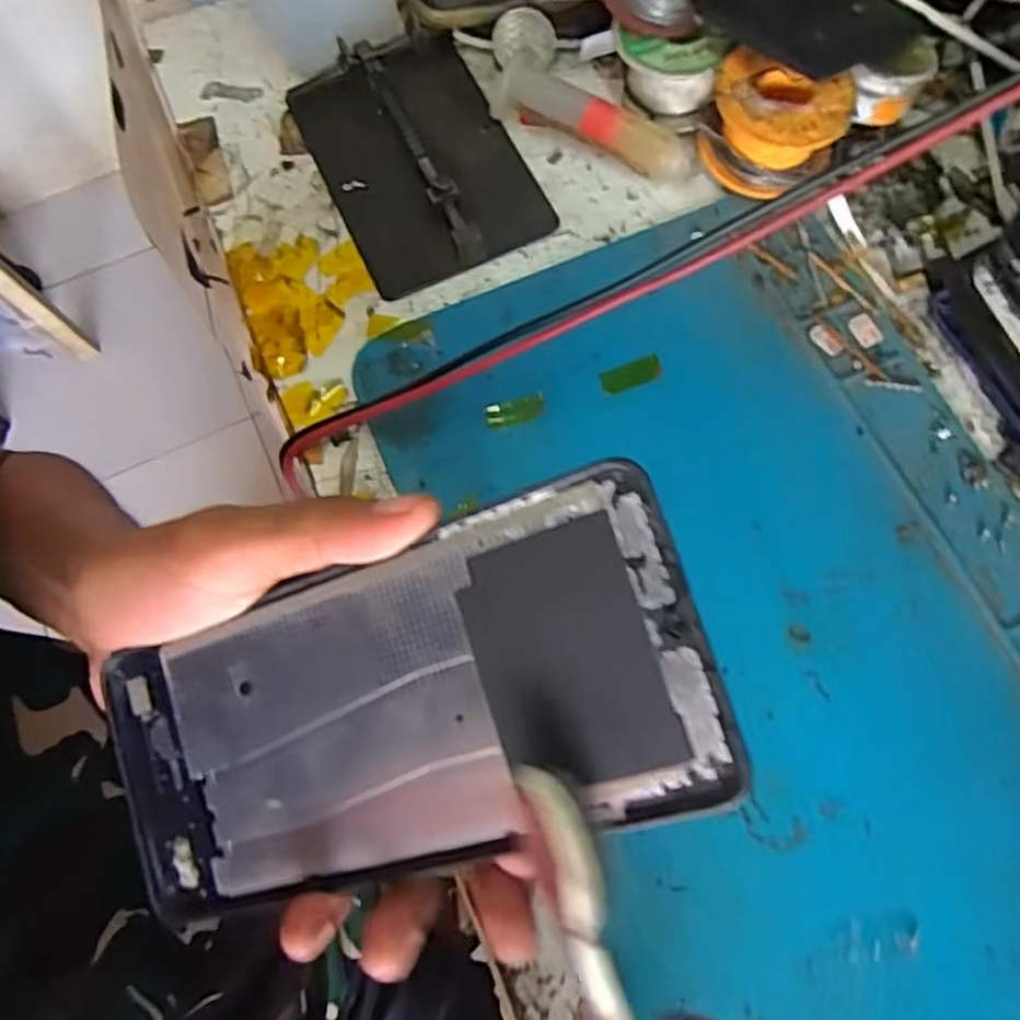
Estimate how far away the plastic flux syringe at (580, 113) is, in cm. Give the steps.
Edges: (496, 82), (694, 162)
Real size ≈ 9.0 cm
Size in the image = sqrt((694 - 496)^2 + (162 - 82)^2) = 214 px
Focal length ≈ 750 px
Distance = focal length * real size / size in the image = 750 * 9.0 / 214 = 31.5 cm
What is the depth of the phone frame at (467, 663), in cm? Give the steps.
Edges: (129, 814), (700, 622)
Real size ≈ 14.2 cm
Size in the image = sqrt((700 - 129)^2 + (814 - 622)^2) = 602 px
Distance = focal length * real size / size in the image = 750 * 14.2 / 602 = 17.7 cm
